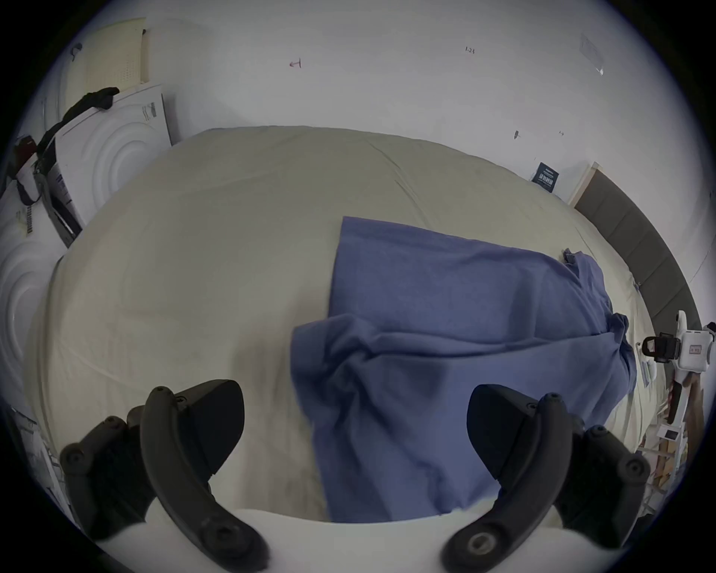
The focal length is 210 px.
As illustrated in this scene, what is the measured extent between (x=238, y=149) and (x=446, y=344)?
0.612m

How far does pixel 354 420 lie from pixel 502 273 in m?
0.260

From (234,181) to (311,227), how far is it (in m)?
0.208

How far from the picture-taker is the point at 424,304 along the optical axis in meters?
0.202

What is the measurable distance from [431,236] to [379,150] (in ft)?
1.169

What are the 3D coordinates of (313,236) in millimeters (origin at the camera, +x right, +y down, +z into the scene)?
(-52, -60, 238)

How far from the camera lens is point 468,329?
0.627 feet

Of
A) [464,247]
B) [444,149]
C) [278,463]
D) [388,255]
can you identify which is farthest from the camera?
[444,149]

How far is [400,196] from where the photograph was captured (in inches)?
12.64

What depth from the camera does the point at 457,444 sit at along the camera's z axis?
4.97 inches

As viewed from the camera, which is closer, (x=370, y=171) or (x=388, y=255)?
(x=388, y=255)

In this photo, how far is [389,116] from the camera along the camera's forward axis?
0.651 m

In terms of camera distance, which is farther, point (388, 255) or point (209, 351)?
point (388, 255)

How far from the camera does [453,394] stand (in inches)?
5.84

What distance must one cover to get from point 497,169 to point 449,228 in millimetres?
655

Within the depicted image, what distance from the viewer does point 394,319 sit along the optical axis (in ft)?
0.619

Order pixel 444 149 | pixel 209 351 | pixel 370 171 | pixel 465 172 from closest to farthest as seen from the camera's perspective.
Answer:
pixel 209 351, pixel 370 171, pixel 465 172, pixel 444 149

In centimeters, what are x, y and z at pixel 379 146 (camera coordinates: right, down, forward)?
(5.6, -38.7, 49.6)

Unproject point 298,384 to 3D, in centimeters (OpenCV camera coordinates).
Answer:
(-4.5, 7.3, 14.4)

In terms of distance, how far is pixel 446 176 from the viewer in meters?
0.423

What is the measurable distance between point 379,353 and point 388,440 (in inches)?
2.72

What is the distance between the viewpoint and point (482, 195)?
400mm
